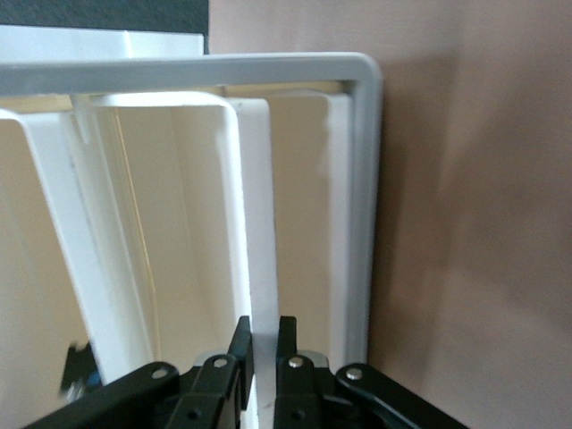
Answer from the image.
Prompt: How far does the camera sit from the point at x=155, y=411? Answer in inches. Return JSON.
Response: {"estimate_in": 4.2}

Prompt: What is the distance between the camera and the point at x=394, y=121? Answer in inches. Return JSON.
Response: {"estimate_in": 7.3}

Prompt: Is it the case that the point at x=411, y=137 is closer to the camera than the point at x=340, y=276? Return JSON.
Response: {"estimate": true}

